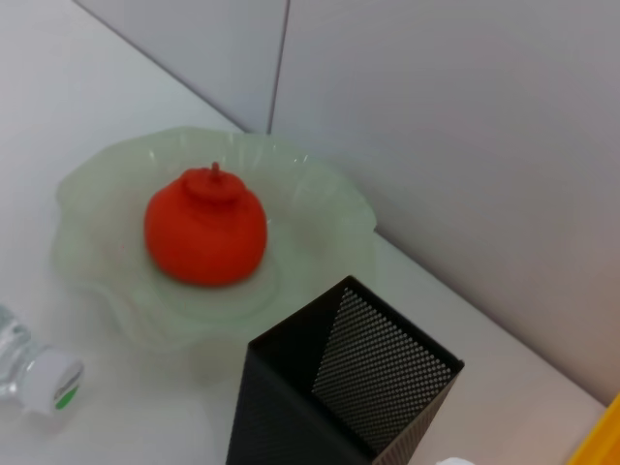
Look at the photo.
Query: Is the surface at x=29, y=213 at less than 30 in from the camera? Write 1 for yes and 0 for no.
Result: 1
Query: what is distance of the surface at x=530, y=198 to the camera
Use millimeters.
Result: 383 mm
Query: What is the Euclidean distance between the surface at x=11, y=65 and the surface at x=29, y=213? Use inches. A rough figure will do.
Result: 9 in
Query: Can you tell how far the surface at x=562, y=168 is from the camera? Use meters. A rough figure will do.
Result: 0.36 m
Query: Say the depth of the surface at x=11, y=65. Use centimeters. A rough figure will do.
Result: 59 cm
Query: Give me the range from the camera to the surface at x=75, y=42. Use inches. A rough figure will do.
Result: 26 in
